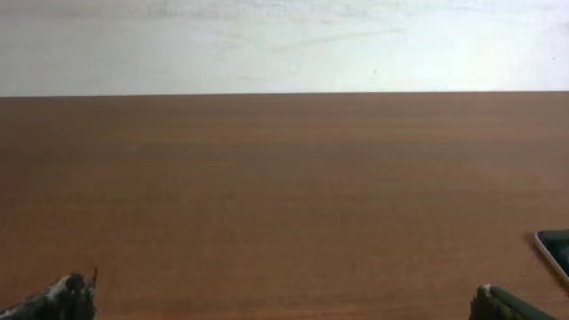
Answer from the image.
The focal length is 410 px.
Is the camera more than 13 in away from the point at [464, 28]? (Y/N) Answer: Y.
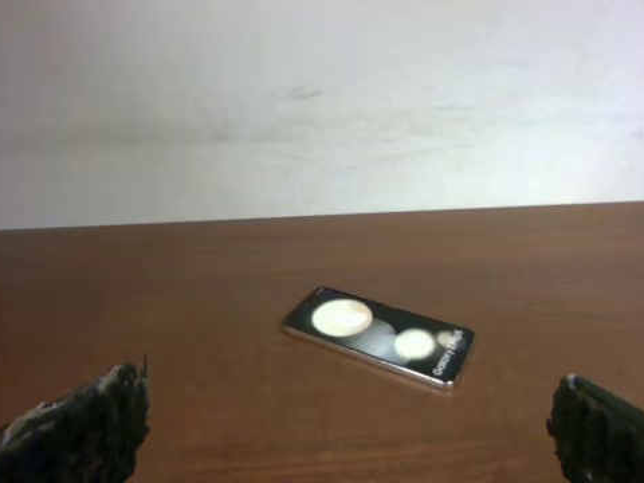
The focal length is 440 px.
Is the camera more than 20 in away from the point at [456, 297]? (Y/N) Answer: N.
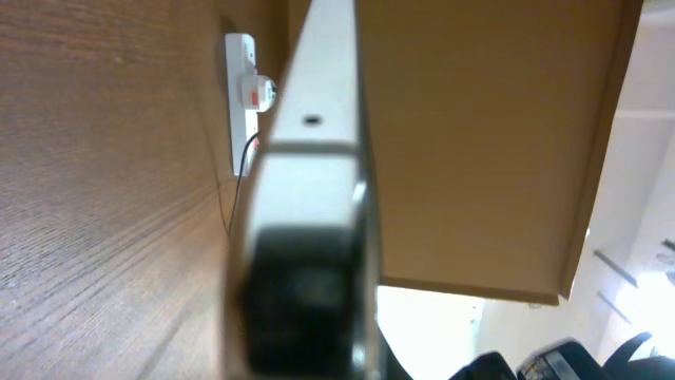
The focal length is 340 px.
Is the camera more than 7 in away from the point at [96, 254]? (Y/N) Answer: Y.
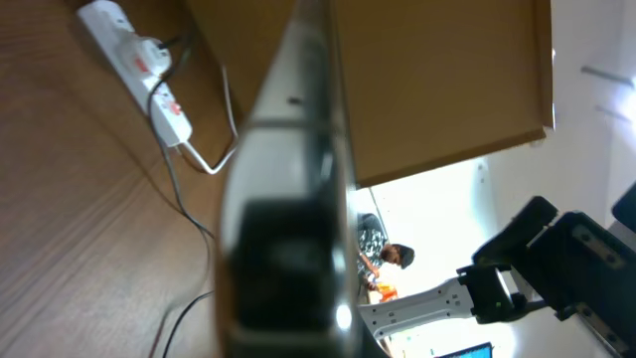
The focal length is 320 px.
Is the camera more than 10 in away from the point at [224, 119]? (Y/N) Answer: Y.
